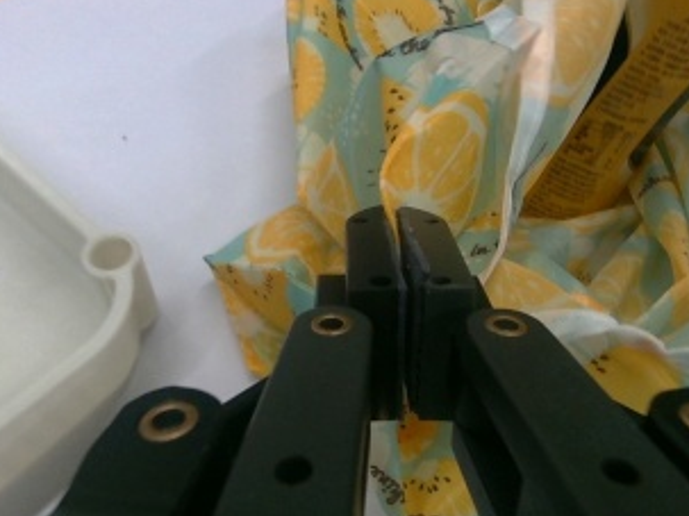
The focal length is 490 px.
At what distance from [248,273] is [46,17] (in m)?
0.21

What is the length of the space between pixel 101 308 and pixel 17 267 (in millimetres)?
37

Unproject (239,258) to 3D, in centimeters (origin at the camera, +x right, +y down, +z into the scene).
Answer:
(-3.7, 0.0, 17.6)

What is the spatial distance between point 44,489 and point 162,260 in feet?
0.28

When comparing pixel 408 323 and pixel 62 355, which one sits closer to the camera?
pixel 408 323

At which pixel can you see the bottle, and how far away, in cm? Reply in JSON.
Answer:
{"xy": [660, 92], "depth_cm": 16.5}

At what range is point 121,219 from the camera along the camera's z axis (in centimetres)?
20.4

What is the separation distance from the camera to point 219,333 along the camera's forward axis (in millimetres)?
182

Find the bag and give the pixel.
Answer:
(444, 148)

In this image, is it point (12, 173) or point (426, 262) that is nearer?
point (426, 262)

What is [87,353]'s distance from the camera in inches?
5.24

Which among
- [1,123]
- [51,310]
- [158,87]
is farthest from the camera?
[158,87]

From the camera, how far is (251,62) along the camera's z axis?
271 millimetres

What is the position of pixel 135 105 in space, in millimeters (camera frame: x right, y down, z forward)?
(-101, -74, 241)

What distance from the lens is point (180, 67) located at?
10.26 inches

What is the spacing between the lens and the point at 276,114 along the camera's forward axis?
250 millimetres

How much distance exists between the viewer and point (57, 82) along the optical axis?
0.24 m

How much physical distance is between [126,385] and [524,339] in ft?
0.46

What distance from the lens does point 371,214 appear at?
112 millimetres
